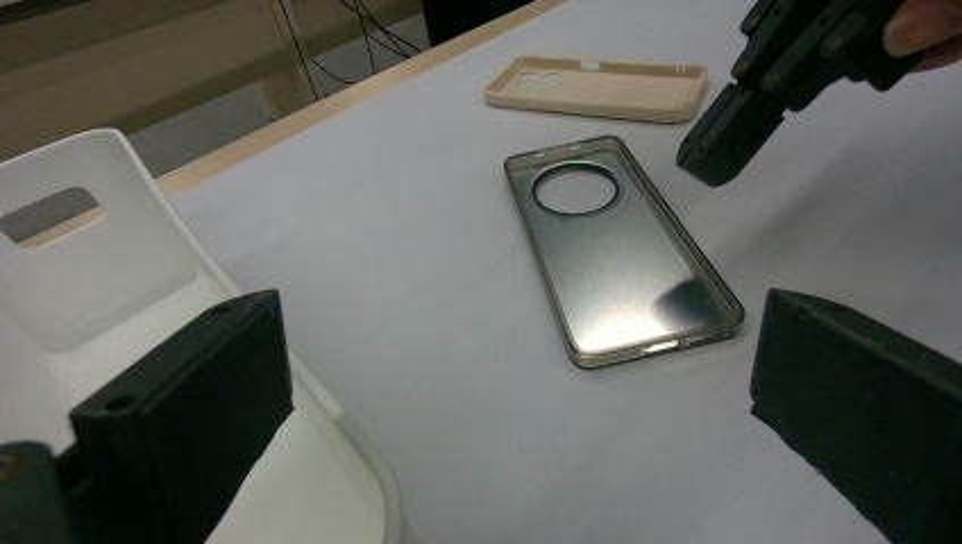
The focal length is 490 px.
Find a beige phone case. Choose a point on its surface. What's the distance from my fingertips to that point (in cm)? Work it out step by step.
Where the fingertips would meet: at (522, 305), depth ≈ 11.4 cm
Beige phone case: at (595, 89), depth ≈ 40.6 cm
Ahead = object depth - fingertip depth = 40.6 - 11.4 = 29.2 cm
Right of the fingertips ≈ 8.5 cm
Down from the fingertips ≈ -15.9 cm
Total distance = √(ahead² + right² + down²) = √(29.2² + 8.5² + (-15.9)²) = 34.3 cm
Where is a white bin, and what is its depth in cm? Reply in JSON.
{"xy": [100, 261], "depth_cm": 26.4}
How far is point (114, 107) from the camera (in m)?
1.343
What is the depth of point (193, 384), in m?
0.065
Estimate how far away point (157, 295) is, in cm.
28.7
